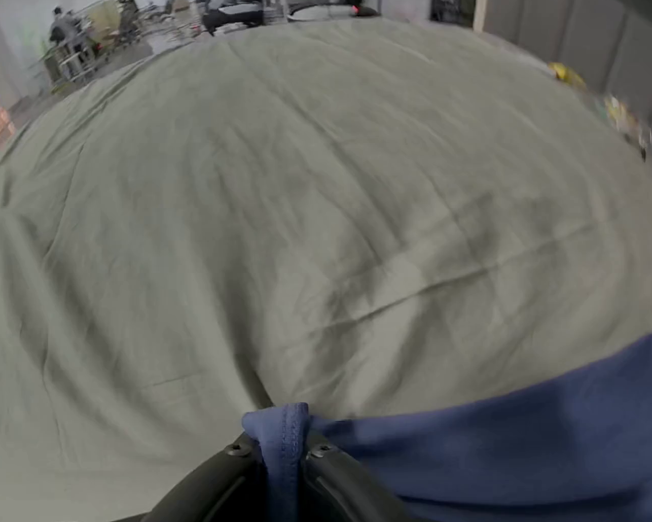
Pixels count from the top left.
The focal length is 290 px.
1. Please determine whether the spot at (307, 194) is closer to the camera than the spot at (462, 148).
Yes
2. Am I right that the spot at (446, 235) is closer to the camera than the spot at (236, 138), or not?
Yes
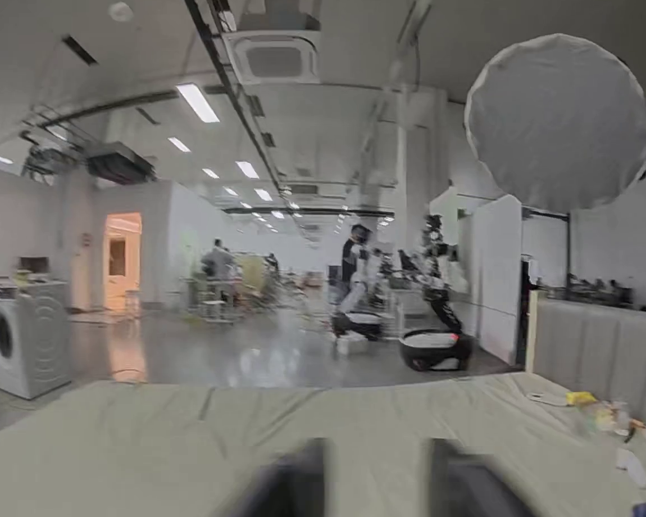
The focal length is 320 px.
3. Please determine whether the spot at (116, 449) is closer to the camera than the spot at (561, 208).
Yes
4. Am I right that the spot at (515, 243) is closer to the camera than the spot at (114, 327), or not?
Yes
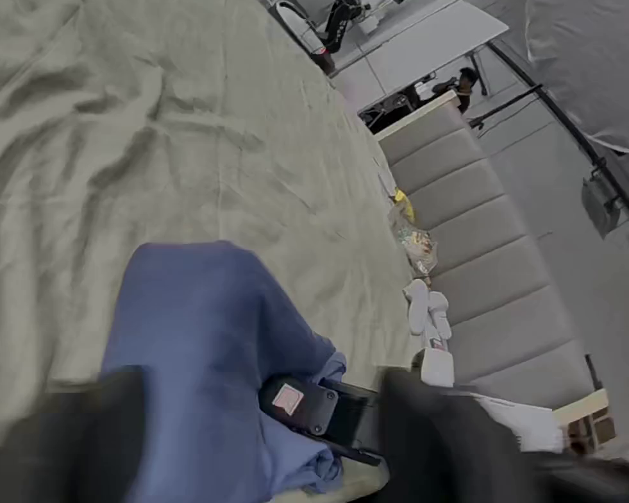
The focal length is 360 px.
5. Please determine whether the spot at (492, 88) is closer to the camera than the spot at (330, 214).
No
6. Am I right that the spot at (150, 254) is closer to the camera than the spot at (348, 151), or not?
Yes
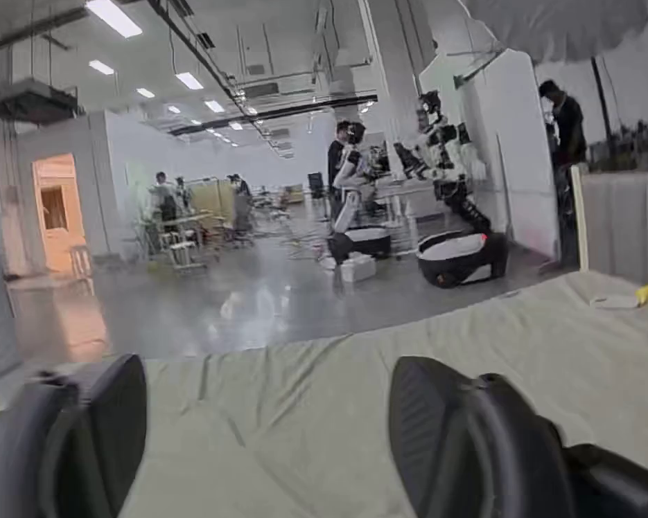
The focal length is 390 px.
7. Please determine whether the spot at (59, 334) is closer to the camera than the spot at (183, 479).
No
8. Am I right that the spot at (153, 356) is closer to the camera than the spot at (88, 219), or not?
Yes
